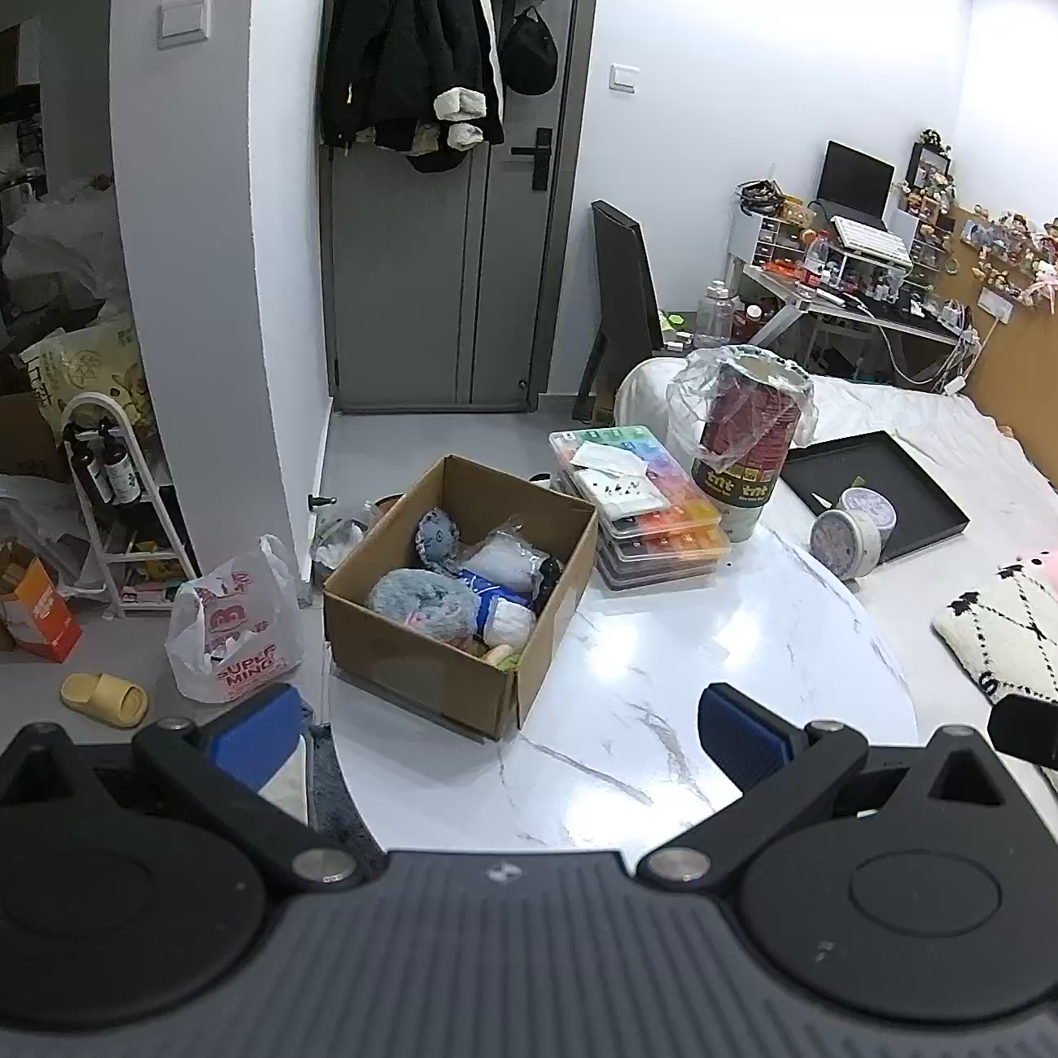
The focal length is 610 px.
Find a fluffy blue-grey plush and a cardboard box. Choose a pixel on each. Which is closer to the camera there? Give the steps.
Fluffy blue-grey plush: at (434, 604), depth: about 46.8 cm
Cardboard box: at (429, 674), depth: about 42.3 cm
Comparison: 42.3 < 46.8
Answer: cardboard box
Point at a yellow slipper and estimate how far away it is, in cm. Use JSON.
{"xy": [108, 699], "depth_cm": 109.5}
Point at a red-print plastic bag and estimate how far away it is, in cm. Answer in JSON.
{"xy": [234, 622], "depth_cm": 111.1}
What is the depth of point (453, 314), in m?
1.962
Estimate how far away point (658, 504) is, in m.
0.596
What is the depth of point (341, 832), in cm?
100.2
